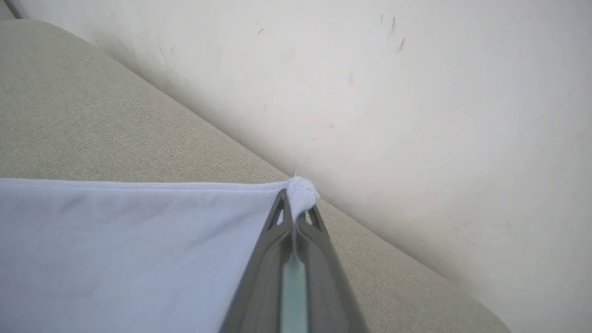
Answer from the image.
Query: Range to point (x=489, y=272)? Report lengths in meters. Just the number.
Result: 0.391
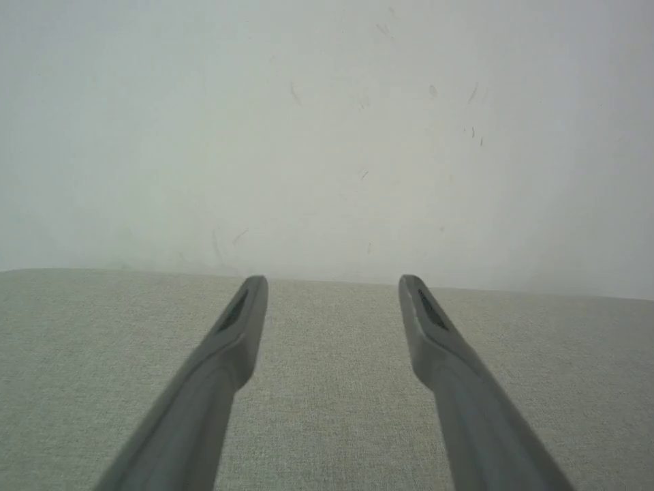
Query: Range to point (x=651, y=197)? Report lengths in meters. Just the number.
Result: 0.573
